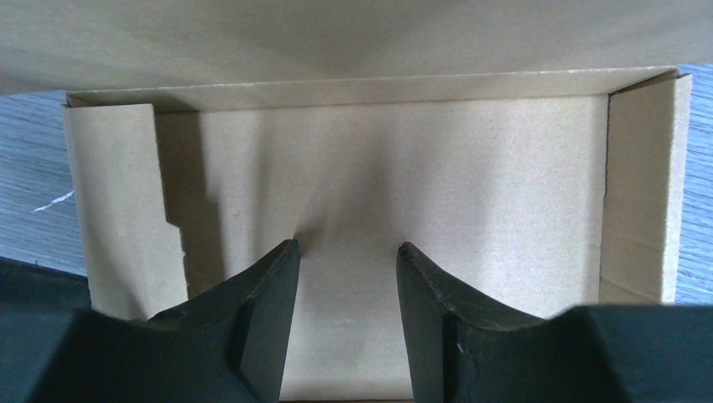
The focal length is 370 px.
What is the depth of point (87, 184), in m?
0.126
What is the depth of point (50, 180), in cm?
15.1
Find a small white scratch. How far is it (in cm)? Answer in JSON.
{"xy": [60, 199], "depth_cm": 15.2}
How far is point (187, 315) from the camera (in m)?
0.074
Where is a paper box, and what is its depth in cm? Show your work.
Location: (462, 128)
Opposite edges: (76, 199), (681, 199)
Apparent size = 681 − 76 = 605 px
Physical size ≈ 21.2 cm
Distance from the camera = focal length × physical size ÷ apparent size = 370 × 21.2 ÷ 605 = 13.0 cm
